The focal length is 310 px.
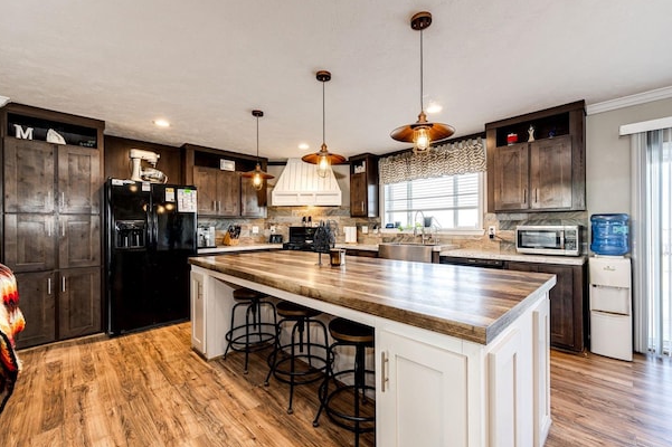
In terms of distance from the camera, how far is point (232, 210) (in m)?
5.09

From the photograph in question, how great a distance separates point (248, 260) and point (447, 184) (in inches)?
125

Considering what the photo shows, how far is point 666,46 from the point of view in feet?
7.05

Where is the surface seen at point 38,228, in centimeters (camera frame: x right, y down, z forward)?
(-307, 5, 319)

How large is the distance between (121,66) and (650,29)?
3572 millimetres

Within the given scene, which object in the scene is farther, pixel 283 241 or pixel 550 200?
pixel 283 241

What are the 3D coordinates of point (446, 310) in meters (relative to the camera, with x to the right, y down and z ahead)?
(0.41, 0.32, 1.16)

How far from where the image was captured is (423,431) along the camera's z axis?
47.7 inches

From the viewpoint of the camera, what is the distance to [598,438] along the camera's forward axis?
1.82m

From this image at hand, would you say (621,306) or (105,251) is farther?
(105,251)

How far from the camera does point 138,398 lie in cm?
224

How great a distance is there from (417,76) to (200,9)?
1613 mm

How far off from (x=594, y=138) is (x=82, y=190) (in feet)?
18.0

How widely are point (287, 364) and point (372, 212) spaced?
3085mm

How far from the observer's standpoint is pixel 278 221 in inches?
234

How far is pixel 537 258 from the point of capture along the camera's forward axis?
3186mm

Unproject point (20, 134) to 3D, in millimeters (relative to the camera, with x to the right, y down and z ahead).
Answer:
(-3212, -904, 3149)

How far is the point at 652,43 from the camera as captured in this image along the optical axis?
210cm

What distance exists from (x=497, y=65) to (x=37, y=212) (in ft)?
14.7

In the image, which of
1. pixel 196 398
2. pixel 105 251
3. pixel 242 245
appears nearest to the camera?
pixel 196 398

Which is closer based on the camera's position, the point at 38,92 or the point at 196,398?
the point at 196,398

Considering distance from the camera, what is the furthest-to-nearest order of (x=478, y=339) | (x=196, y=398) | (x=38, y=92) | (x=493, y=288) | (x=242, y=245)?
1. (x=242, y=245)
2. (x=38, y=92)
3. (x=196, y=398)
4. (x=493, y=288)
5. (x=478, y=339)

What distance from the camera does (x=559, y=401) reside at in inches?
86.0
